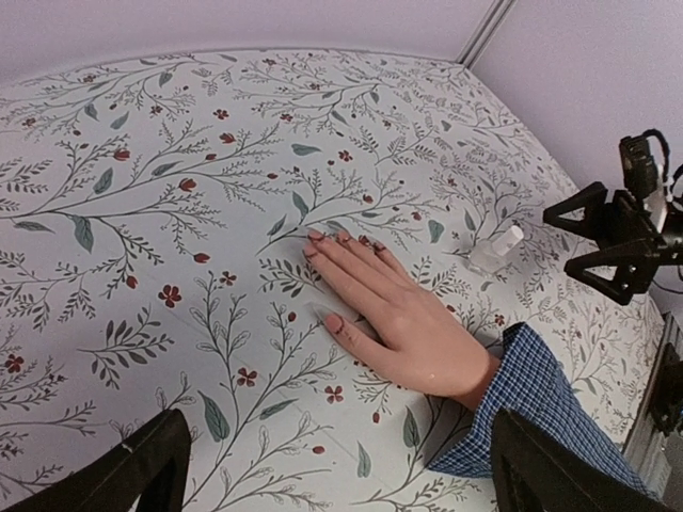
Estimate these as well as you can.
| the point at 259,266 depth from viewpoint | 27.8 cm |
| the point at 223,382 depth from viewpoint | 22.2 cm |
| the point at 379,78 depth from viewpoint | 52.2 cm |
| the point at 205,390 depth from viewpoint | 21.4 cm |
